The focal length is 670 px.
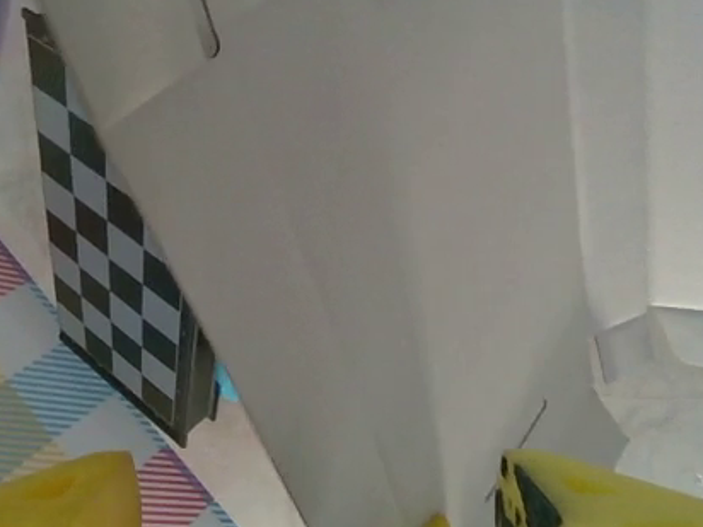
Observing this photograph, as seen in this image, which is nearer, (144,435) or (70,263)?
(70,263)

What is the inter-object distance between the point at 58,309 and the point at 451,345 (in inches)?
20.87

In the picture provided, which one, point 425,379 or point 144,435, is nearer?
point 425,379

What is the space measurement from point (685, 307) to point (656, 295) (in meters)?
0.013

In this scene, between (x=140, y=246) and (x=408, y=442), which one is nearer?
(x=408, y=442)

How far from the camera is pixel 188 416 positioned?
586 millimetres

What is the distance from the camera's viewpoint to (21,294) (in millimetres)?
791

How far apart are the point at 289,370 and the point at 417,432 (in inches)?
2.56

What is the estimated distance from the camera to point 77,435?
0.753 m

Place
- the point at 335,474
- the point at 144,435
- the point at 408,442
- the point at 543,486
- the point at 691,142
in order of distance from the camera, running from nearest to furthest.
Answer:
the point at 543,486 < the point at 335,474 < the point at 408,442 < the point at 691,142 < the point at 144,435

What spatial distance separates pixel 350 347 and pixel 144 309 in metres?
0.401

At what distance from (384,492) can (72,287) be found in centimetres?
48.0

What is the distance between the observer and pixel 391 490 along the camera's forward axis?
0.194 m

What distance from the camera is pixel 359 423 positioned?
177 mm

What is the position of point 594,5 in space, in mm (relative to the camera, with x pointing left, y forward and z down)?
(-98, 273, -104)

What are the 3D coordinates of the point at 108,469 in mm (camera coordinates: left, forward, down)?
(30, 83, 26)

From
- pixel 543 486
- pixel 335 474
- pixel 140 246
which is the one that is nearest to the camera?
pixel 543 486

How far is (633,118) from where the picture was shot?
0.287 meters

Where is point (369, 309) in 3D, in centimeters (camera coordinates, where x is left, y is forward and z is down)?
(-0.4, 17.1, 1.2)

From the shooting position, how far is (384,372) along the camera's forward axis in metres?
0.182

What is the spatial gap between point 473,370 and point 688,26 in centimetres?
15.7

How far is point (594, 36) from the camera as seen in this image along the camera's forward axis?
279mm

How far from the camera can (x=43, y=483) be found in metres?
0.080
